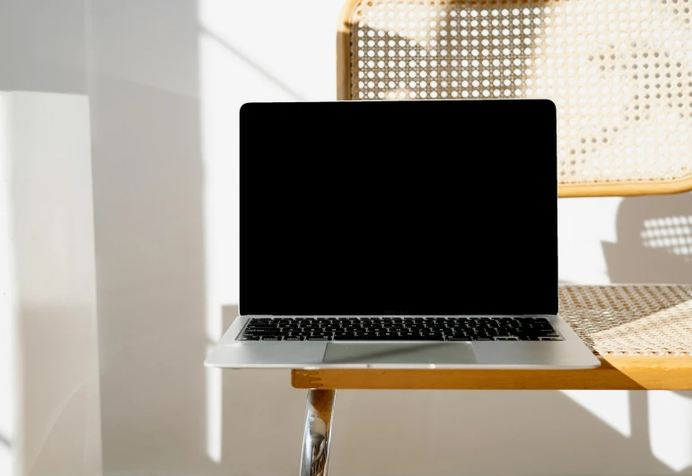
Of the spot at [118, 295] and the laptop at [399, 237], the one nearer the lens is the laptop at [399, 237].
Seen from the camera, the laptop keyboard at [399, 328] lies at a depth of 0.96 m.
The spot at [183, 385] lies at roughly 1.50 m from the camera.
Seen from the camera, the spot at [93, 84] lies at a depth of 1.44 m.
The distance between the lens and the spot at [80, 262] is 1.44 m.
